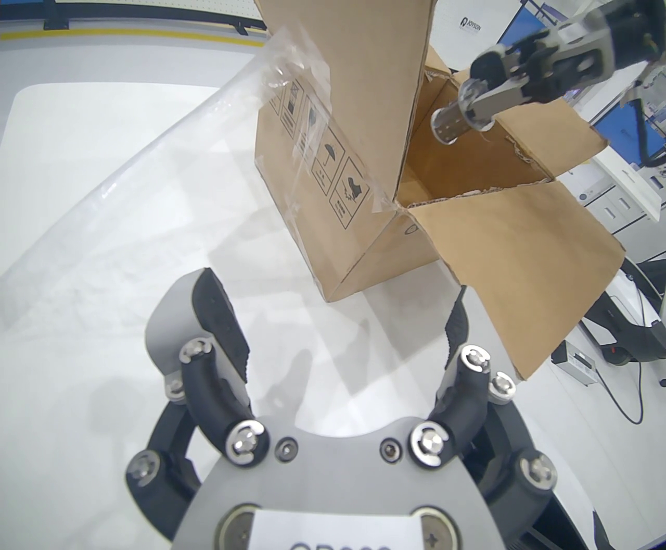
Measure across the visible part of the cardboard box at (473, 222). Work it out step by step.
True size ~ 29.6 cm
Edges: (292, 83), (587, 309)
Size in pixels = sqrt((587 - 292)**2 + (309 - 83)**2) = 372 px
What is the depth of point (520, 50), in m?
0.23
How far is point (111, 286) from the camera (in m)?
0.22
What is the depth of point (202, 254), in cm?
26.7
